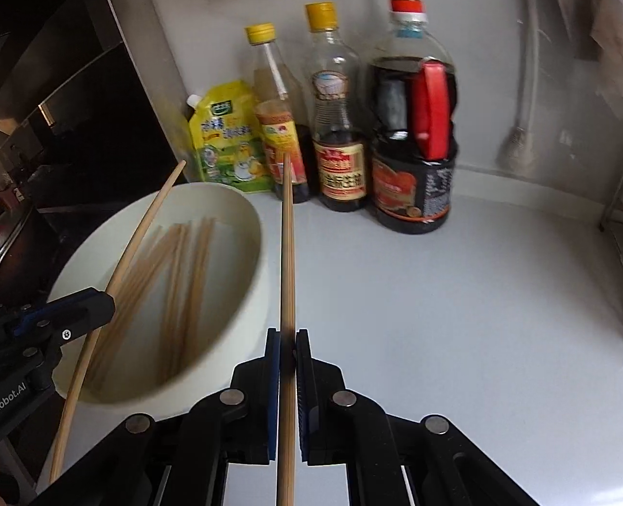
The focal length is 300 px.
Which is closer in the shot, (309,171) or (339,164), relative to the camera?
(339,164)

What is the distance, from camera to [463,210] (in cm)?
36.3

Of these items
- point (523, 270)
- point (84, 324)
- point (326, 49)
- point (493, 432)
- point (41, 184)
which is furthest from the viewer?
point (41, 184)

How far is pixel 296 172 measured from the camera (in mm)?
376

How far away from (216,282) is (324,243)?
0.441 ft

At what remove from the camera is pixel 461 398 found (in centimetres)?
20.9

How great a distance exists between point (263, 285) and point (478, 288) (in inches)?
8.76

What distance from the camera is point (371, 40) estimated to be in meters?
0.279

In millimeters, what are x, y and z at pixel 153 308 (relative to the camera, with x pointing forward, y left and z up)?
(293, 175, -61)

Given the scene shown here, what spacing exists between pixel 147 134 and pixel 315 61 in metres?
0.274

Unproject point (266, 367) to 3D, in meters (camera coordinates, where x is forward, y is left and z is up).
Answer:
(0.093, 0.015, -0.038)

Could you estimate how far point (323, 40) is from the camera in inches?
9.72

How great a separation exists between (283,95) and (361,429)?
33.5cm

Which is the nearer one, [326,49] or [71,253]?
[326,49]

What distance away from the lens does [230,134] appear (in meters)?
0.413

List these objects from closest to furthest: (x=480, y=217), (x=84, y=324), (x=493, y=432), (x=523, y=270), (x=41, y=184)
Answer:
(x=84, y=324) < (x=493, y=432) < (x=523, y=270) < (x=480, y=217) < (x=41, y=184)

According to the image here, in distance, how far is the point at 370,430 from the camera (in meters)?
0.063

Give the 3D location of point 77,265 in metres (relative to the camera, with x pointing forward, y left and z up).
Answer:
(0.306, 0.311, -0.012)

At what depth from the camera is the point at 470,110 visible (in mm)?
306

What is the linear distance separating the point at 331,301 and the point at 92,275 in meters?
0.324

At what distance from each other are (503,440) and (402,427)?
204mm

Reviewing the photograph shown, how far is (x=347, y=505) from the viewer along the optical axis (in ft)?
0.537

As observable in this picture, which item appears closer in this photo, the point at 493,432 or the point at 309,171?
the point at 493,432
